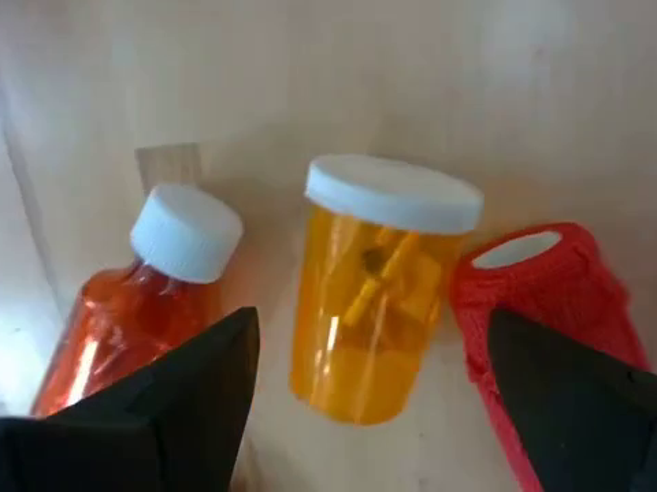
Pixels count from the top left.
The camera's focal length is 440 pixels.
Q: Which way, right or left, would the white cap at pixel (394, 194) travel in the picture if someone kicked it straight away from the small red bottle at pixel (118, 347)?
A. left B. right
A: B
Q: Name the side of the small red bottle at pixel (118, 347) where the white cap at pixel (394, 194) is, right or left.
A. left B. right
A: B
